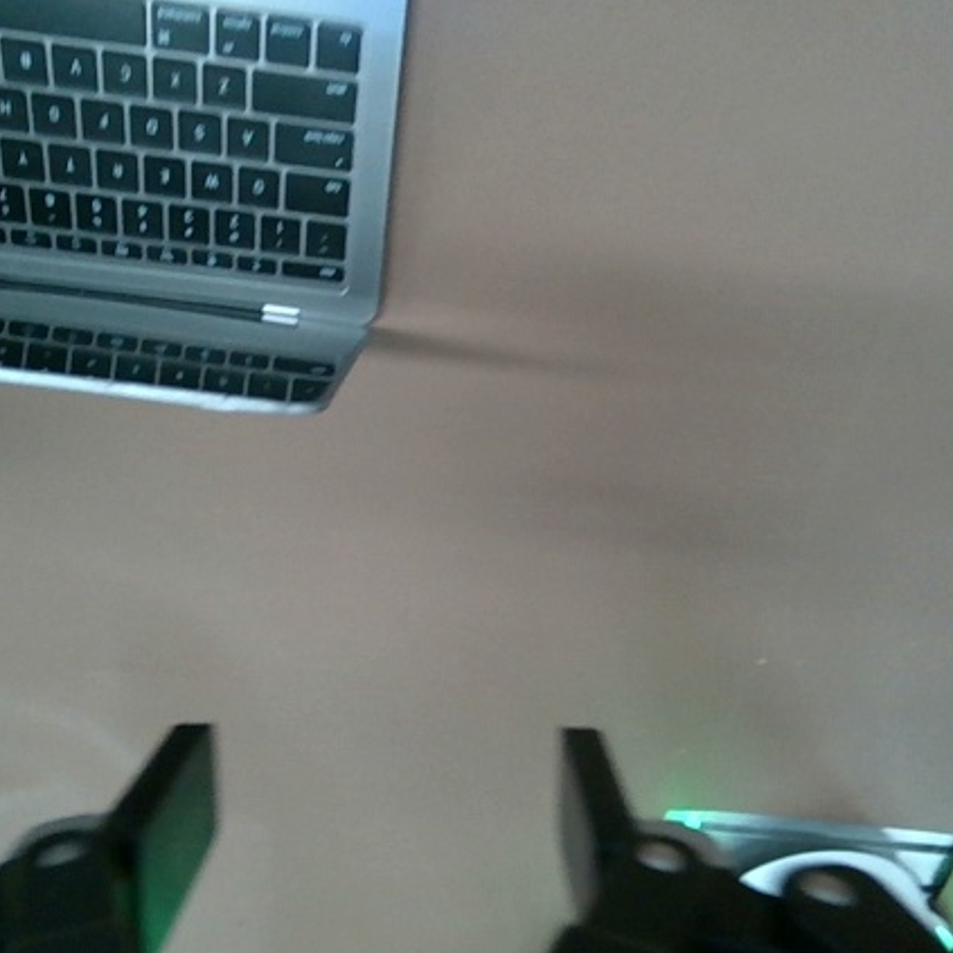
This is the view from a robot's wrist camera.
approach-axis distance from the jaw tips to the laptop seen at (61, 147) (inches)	8.0
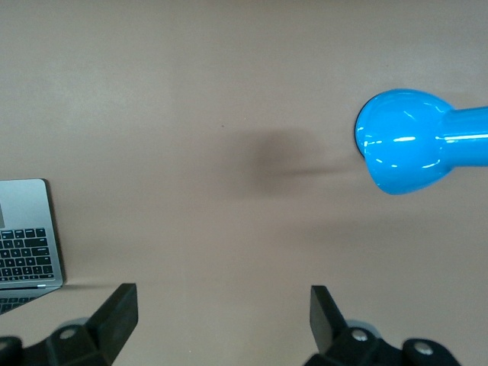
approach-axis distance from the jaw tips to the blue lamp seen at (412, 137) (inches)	5.4
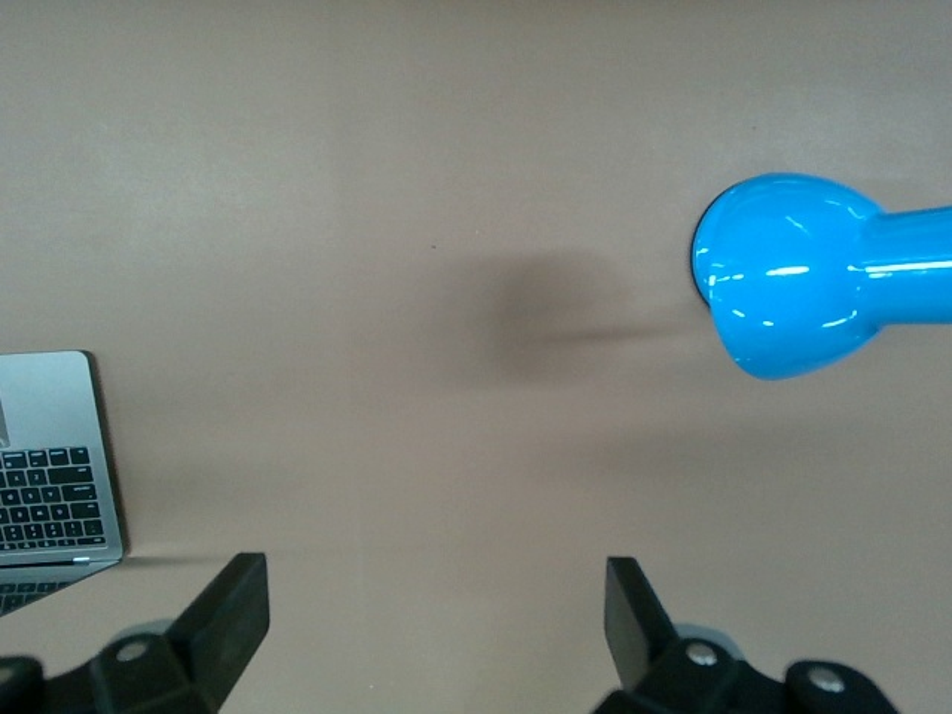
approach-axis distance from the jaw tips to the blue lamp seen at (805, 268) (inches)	5.5
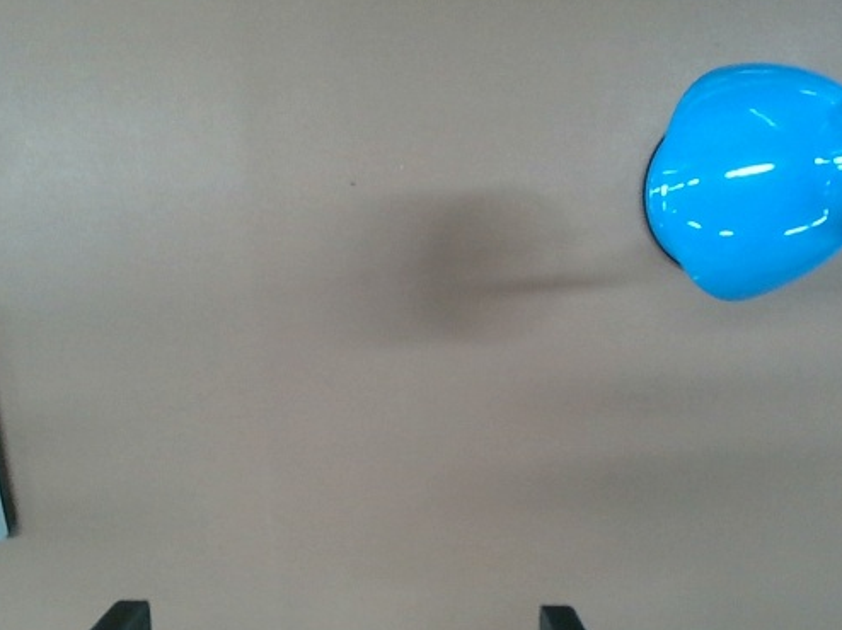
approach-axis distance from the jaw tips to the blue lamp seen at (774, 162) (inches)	5.9
